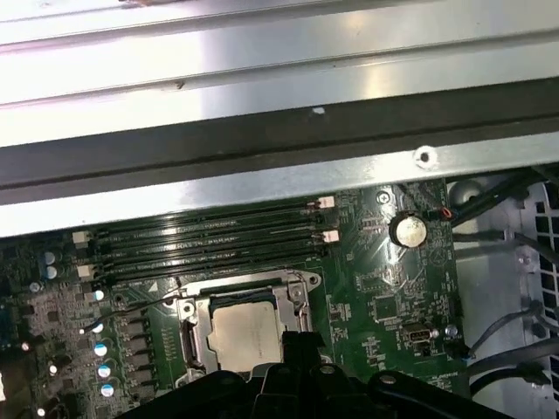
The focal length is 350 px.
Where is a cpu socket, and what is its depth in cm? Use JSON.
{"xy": [233, 318], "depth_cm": 22.1}
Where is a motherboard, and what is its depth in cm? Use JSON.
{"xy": [120, 312], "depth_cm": 22.3}
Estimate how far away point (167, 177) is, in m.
0.074
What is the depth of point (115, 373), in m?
0.227
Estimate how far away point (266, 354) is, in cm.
22.3
